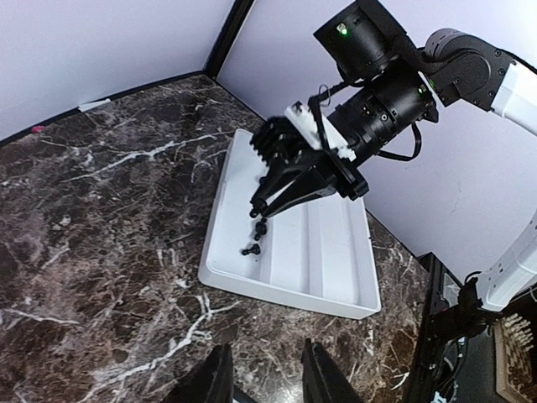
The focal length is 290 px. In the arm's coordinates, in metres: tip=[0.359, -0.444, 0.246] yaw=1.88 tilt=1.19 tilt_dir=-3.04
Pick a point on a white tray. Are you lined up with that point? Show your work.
White tray: at (314, 264)
Where the gripper would land if it went straight down: (168, 387)
Gap right in the image ~ 0.187 m
Gap up in the image ~ 0.187 m
Image right, in the arm's axes = (cos(yaw), sin(yaw)) = (cos(1.88), sin(1.88)) = (-0.304, 0.953)
Image up, in the arm's axes = (-sin(yaw), cos(yaw)) = (-0.953, -0.304)
Move = gap right * image right + gap up * image up = 0.187 * (-0.304, 0.953) + 0.187 * (-0.953, -0.304) = (-0.235, 0.121) m
Target = tip + move = (0.359, -0.444) + (-0.235, 0.121) = (0.124, -0.323) m
Distance to move = sqrt((-0.235)**2 + 0.121**2) = 0.264 m
Lined up (within 0.02 m)? 0.264 >= 0.02, so no
